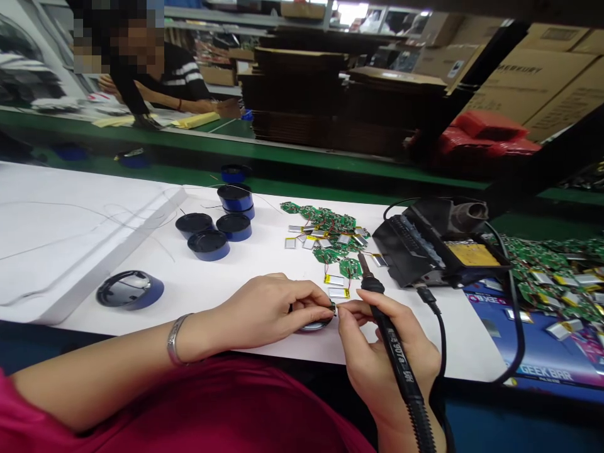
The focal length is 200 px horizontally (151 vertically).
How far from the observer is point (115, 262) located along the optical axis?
29.2 cm

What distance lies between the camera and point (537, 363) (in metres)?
0.267

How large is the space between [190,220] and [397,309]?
0.337 m

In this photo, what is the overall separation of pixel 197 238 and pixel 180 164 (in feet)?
1.429

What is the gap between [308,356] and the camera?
0.244 metres

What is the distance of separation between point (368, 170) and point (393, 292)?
1.751 ft

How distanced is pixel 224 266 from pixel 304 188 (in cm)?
40.7

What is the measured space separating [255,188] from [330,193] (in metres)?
0.235

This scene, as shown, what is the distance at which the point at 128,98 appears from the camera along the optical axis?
0.629 m

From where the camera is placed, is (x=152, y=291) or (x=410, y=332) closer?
(x=410, y=332)

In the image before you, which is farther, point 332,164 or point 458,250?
point 332,164

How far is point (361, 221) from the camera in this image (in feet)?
1.406

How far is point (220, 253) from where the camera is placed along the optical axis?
316 mm

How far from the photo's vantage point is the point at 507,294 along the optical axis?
333 mm

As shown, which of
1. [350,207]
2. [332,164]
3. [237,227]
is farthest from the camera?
[332,164]

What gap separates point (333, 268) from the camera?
338 millimetres

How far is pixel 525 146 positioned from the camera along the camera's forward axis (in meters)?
0.611

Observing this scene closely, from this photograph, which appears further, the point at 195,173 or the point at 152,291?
the point at 195,173

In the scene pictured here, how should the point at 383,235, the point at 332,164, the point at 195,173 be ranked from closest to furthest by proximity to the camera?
the point at 383,235 < the point at 195,173 < the point at 332,164

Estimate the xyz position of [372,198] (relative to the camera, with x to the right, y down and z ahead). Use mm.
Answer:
(229, -122, 663)

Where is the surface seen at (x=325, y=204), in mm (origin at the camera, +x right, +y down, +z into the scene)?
(50, -66, 444)

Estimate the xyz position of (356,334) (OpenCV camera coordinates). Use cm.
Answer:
(5.0, 13.3, 18.3)

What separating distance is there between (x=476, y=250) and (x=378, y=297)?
194 millimetres
